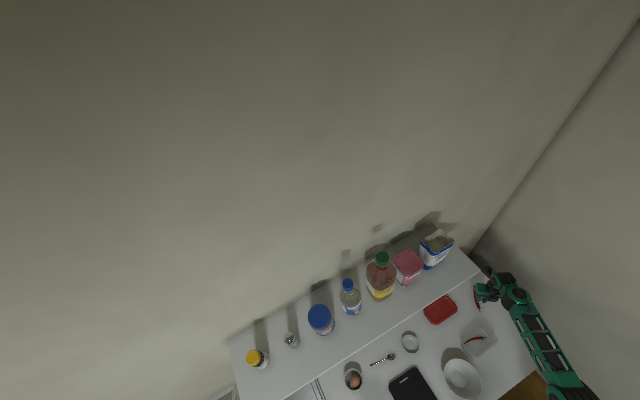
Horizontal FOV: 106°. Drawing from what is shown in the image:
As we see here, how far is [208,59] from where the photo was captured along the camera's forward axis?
0.944 feet

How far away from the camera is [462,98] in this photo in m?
0.56

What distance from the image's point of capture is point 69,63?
23.8 centimetres

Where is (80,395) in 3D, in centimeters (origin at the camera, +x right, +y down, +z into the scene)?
(-64.3, 52.5, 65.0)

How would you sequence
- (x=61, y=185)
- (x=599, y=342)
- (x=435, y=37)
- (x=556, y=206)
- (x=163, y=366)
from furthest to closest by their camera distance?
(x=599, y=342) > (x=556, y=206) > (x=163, y=366) > (x=435, y=37) > (x=61, y=185)

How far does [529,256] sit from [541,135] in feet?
2.61

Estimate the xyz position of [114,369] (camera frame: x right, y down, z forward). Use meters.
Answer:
(-0.545, 0.450, 0.642)

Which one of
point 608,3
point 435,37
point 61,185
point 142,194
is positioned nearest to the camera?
point 61,185

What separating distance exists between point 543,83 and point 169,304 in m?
1.14

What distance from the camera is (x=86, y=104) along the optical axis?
0.26 metres

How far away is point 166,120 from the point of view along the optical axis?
0.31 metres

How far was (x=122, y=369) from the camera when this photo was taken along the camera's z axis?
0.66 metres

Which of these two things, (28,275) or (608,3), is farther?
(608,3)

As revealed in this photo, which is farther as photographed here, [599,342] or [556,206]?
[599,342]

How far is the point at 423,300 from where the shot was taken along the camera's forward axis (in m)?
0.83

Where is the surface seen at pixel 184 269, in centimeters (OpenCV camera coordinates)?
(-28.6, 14.7, 51.0)

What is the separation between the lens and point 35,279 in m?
0.37

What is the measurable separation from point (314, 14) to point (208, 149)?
232mm

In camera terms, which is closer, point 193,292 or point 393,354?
point 193,292

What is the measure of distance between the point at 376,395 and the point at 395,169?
1.12 meters

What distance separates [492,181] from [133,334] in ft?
4.33

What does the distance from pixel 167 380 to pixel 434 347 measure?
1.17 meters

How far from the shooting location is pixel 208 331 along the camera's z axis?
743 mm
